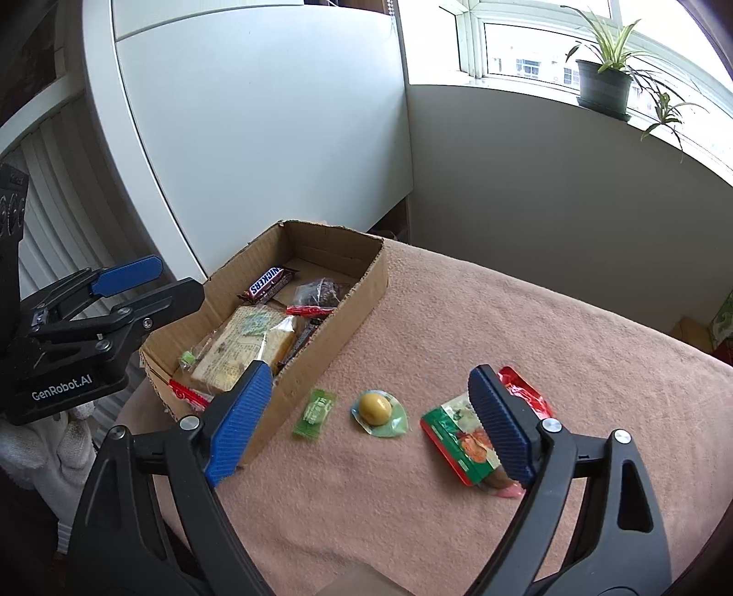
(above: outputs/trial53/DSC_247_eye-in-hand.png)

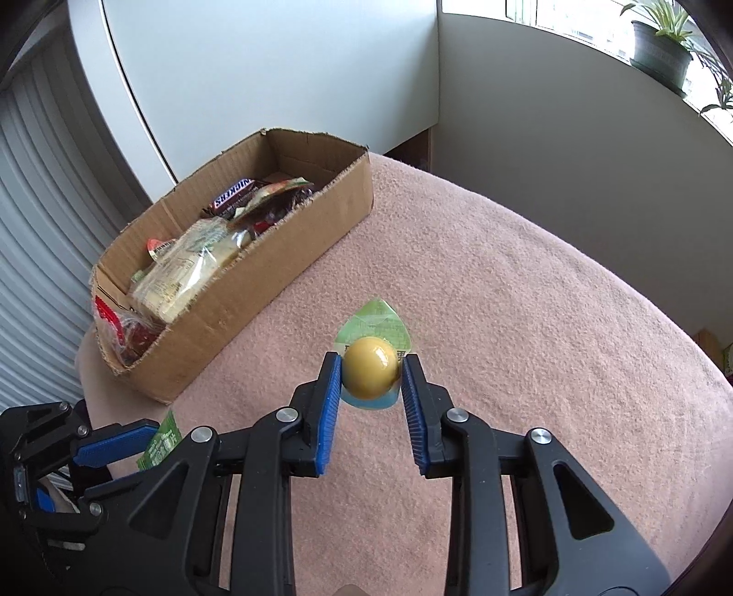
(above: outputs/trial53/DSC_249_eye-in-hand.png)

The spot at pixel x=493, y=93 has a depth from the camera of 46.8 cm.
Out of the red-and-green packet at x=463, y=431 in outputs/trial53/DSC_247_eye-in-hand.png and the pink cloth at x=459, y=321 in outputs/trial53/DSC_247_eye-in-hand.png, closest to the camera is the red-and-green packet.
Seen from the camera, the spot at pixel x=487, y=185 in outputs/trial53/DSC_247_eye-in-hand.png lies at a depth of 64.1 cm.
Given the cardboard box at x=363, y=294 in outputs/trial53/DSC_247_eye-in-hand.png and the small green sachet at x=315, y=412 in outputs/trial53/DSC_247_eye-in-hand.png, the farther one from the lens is the cardboard box.
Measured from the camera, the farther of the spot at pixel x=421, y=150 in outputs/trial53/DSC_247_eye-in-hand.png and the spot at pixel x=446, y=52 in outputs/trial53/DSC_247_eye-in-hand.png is the spot at pixel x=446, y=52 in outputs/trial53/DSC_247_eye-in-hand.png.
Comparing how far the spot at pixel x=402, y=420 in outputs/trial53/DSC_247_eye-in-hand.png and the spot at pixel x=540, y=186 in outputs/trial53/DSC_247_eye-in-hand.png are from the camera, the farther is the spot at pixel x=540, y=186 in outputs/trial53/DSC_247_eye-in-hand.png.
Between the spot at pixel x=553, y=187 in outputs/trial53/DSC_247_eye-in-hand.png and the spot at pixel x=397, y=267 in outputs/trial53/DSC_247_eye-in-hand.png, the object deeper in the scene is the spot at pixel x=553, y=187 in outputs/trial53/DSC_247_eye-in-hand.png.
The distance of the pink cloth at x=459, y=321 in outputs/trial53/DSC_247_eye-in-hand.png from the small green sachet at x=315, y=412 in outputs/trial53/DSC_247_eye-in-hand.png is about 16.5 cm.
